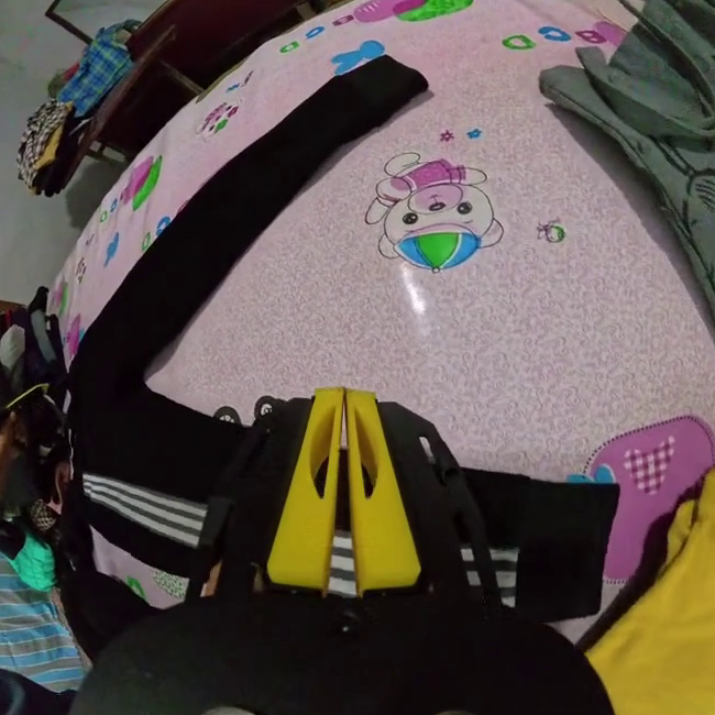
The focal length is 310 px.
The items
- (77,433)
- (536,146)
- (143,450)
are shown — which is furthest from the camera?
(77,433)

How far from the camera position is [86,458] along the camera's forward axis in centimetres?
47.7

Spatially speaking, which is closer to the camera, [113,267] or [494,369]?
[494,369]

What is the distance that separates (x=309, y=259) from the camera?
297mm

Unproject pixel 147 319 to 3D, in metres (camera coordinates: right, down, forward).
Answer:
(-0.294, -0.059, 0.377)

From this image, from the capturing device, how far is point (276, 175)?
307mm

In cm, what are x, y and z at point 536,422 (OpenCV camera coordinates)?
(12.8, 4.4, 19.8)

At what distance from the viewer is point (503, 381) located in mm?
211

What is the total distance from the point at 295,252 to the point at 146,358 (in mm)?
279

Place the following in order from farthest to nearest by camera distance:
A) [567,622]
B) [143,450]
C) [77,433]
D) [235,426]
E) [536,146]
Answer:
[77,433]
[143,450]
[235,426]
[536,146]
[567,622]

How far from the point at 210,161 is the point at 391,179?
1.113 ft

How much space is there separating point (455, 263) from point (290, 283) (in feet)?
0.518

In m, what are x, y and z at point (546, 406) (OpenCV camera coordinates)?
(0.134, 0.032, 0.196)

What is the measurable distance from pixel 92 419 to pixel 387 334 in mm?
581

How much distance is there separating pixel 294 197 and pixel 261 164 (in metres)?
0.064

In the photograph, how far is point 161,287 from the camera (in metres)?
0.367

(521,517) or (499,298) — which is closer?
(521,517)

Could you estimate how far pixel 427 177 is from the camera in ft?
0.841

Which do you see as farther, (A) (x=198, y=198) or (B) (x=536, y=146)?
(A) (x=198, y=198)

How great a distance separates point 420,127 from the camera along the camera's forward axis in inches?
10.49

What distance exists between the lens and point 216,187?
1.117 ft

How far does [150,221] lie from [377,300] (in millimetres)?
505

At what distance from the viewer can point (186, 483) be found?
1.088ft
